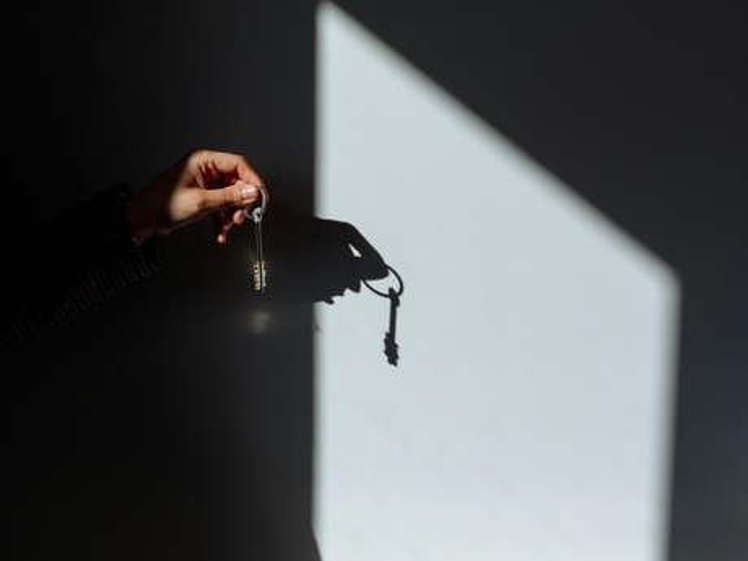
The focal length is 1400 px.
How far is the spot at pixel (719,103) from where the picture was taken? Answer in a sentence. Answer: The spot at pixel (719,103) sits 1.17 meters from the camera.
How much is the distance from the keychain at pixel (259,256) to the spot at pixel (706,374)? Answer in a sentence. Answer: The Euclidean distance from the keychain at pixel (259,256) to the spot at pixel (706,374) measures 0.41 meters.
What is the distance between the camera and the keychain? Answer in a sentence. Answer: The distance between the camera and the keychain comes out to 1.19 meters.
